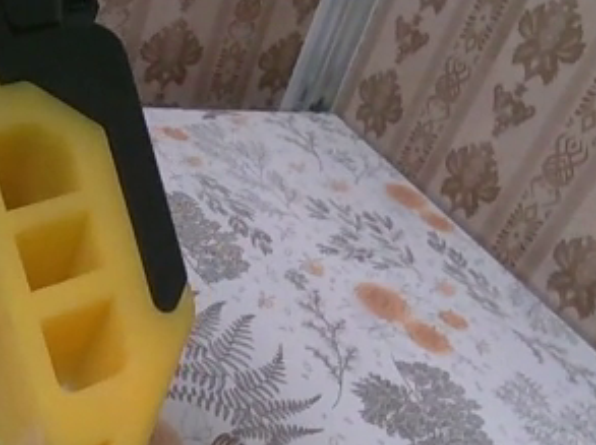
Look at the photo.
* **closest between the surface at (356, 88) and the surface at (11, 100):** The surface at (11, 100).
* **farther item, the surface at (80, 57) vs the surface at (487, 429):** The surface at (487, 429).
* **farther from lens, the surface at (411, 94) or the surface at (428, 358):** The surface at (411, 94).
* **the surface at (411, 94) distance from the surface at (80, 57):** 73.5 cm.
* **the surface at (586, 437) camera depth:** 52.7 cm.
